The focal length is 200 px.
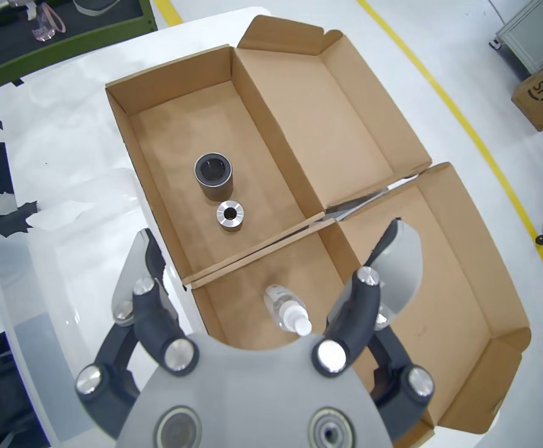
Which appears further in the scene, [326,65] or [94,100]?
[326,65]

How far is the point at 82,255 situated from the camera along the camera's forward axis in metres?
0.300

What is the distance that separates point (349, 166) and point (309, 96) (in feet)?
0.473

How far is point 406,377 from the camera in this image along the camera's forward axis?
0.202ft

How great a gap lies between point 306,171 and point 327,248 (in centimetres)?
13.1

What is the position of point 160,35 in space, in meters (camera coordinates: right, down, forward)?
(-0.215, -0.375, 0.394)

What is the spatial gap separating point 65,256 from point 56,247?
0.86 inches

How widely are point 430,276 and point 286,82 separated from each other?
397 mm

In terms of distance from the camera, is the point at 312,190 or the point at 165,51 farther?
the point at 165,51

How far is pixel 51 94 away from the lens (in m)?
0.347

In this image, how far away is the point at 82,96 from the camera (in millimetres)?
352

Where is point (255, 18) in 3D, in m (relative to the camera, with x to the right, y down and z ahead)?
(-0.013, -0.306, 0.296)

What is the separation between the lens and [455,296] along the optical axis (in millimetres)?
306

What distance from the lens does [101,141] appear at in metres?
0.339

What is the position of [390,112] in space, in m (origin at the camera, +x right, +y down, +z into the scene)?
(0.238, -0.195, 0.365)

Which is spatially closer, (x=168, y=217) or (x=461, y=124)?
(x=168, y=217)

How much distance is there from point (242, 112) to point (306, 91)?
12.2 centimetres

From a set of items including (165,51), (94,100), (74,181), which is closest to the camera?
(74,181)

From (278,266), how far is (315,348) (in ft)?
0.888

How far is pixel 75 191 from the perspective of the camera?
23.0 centimetres

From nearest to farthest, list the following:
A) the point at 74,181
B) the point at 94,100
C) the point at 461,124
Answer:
1. the point at 74,181
2. the point at 94,100
3. the point at 461,124

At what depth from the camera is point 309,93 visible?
35.5 cm

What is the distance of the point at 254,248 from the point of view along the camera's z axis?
0.260 metres
